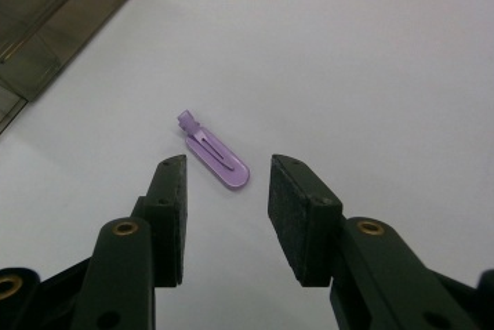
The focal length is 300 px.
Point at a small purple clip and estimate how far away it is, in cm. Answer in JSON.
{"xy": [209, 148], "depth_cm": 17.1}
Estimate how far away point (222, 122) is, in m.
0.182
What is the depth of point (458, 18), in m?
0.191
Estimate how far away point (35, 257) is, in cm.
16.3
